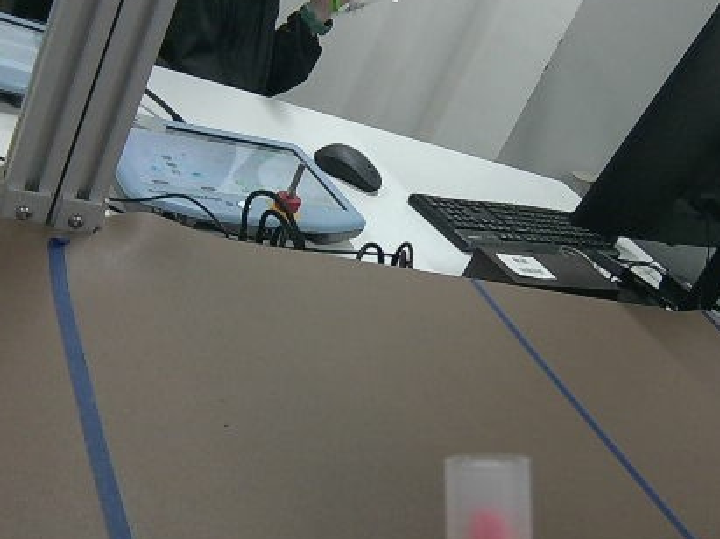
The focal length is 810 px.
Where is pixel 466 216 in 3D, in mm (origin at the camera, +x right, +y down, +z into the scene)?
(166, -83, 1249)

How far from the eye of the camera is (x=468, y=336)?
2.291ft

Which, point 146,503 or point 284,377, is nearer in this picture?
point 146,503

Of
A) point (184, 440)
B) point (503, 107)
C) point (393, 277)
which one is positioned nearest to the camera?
point (184, 440)

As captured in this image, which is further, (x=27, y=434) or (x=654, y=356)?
(x=654, y=356)

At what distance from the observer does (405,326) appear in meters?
0.67

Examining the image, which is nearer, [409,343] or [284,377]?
[284,377]

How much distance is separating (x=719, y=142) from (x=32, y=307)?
2.917ft

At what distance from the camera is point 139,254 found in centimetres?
58.9

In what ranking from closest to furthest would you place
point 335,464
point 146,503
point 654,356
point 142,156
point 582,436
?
point 146,503 → point 335,464 → point 582,436 → point 654,356 → point 142,156

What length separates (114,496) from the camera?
401mm

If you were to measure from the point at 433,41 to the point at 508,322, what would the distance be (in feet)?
6.55

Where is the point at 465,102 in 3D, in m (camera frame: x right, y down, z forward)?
(0.329, -0.525, 2.517)

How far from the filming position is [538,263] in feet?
3.43

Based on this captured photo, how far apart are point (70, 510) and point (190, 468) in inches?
2.64

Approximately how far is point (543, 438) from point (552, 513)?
0.09m

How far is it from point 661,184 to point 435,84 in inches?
67.00

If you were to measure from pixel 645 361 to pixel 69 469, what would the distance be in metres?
0.60

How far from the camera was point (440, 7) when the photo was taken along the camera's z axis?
8.348ft

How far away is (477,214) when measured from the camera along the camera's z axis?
4.190 ft

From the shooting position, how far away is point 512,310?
2.577ft

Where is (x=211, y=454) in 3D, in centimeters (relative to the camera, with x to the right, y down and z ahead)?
(-7.9, 9.9, 45.1)

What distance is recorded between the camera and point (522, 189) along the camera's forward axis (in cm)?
157.1
